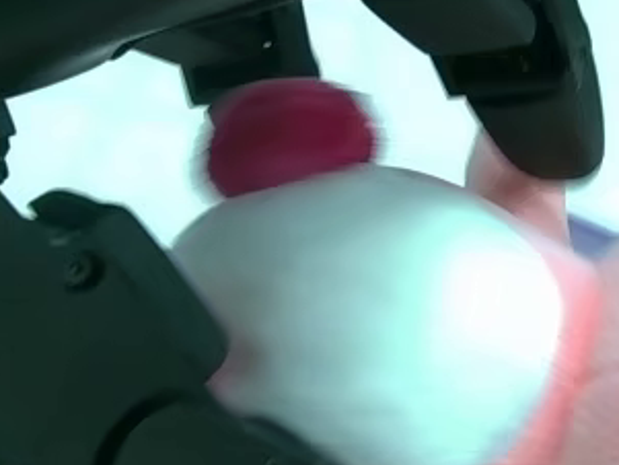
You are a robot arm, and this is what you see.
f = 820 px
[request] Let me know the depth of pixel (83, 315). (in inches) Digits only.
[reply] 3.5
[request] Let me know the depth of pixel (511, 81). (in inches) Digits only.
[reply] 5.1
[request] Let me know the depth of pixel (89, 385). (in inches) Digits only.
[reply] 3.6
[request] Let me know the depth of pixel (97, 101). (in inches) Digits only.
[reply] 12.6
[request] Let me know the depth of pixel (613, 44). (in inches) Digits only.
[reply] 15.5
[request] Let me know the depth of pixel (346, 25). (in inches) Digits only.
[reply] 14.8
